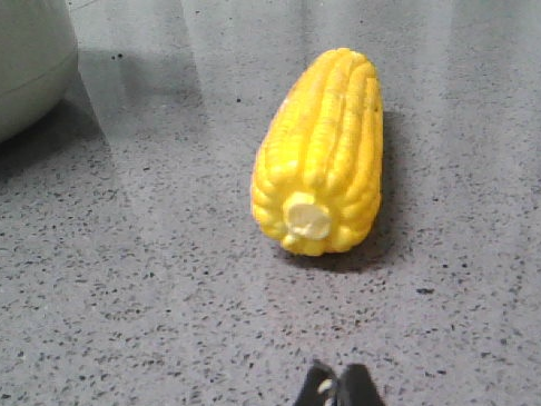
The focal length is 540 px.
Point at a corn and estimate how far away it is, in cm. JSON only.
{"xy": [315, 188], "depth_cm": 19.2}
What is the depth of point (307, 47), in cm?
45.1
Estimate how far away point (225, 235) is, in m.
0.238
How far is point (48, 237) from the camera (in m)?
0.241
